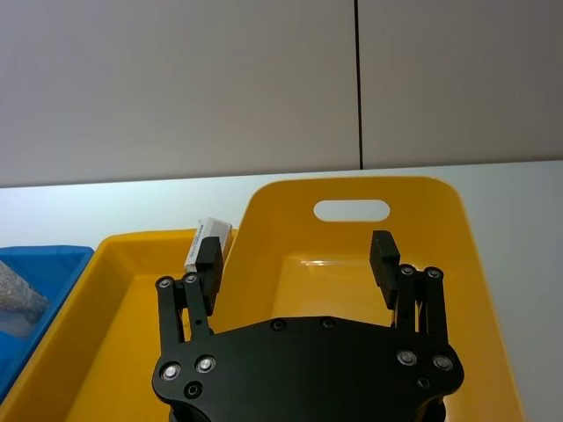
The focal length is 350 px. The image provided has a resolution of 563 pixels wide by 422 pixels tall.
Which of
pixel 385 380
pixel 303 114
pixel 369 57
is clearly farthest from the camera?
pixel 303 114

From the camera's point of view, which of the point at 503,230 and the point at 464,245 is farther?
the point at 503,230

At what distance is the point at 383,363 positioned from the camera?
104 mm

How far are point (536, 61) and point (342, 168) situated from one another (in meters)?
0.27

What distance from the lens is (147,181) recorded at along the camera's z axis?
1.986 ft

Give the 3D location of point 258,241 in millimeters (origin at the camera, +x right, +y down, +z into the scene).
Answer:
(-26, 33, 367)

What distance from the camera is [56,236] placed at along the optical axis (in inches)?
21.30

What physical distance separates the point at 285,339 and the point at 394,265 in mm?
71

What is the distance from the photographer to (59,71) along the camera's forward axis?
1.621 feet

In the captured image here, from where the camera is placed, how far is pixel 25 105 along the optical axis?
544 millimetres

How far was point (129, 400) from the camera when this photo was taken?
341mm

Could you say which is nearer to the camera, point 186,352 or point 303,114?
point 186,352

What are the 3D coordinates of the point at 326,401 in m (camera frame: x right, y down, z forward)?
(0.012, 0.053, 0.096)

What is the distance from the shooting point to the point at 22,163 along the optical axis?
2.092ft

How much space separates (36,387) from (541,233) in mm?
564

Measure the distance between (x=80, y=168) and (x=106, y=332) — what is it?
0.35m

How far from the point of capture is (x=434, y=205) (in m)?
0.34

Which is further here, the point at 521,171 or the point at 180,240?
the point at 521,171

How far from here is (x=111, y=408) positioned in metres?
0.34

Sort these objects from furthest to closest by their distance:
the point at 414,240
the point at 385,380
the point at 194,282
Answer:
the point at 414,240 → the point at 194,282 → the point at 385,380

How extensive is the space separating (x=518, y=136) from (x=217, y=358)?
0.52m

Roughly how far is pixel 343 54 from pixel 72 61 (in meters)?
0.38

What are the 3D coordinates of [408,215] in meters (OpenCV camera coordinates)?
(0.132, 0.006, 0.362)
